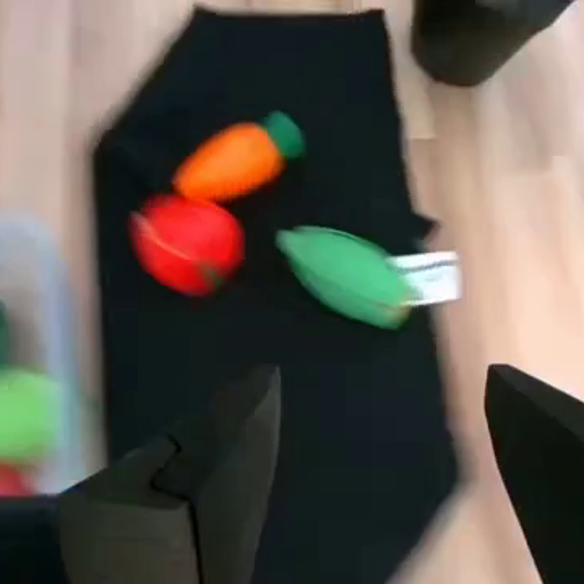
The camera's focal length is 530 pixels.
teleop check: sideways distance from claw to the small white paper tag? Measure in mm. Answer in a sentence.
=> In the left-right direction, the small white paper tag is displaced from the claw by 54 millimetres right.
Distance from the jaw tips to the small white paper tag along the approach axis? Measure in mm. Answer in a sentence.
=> Ignoring sideways offset, the small white paper tag is ahead of the fingertips along the gripper's pointing direction by 263 millimetres.
